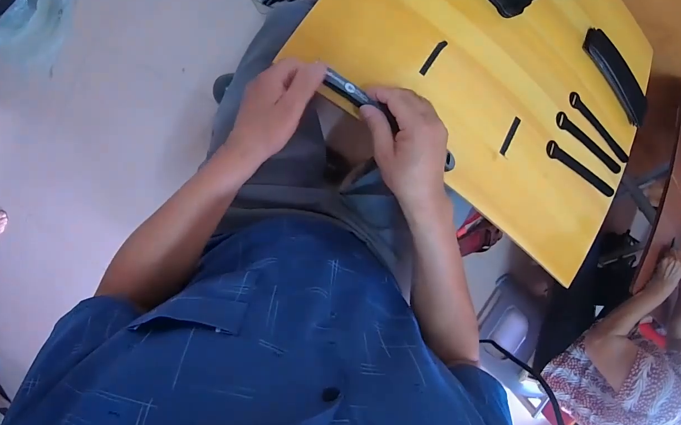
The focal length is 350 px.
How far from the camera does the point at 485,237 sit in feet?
3.275

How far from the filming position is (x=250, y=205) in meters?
0.501

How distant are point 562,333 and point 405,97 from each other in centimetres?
80.8

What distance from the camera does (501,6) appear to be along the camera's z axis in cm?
37.9

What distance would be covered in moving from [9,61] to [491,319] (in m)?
1.783

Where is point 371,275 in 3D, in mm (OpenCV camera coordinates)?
(35, 70, 377)

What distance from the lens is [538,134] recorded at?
44.0 cm

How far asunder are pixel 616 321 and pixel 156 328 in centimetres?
82.3

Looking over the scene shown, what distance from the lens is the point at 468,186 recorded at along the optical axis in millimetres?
437

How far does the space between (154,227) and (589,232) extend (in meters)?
0.657

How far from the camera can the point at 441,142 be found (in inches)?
13.42

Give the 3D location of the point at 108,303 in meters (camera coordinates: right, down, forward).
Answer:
(-0.226, 0.094, 0.276)

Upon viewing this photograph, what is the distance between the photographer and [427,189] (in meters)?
0.344

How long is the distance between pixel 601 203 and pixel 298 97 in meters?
0.540

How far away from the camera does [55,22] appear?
0.630 metres

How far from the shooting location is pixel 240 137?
0.327 metres

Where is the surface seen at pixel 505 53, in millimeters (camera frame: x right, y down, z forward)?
(238, -220, 409)

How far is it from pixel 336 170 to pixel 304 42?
54.4 cm
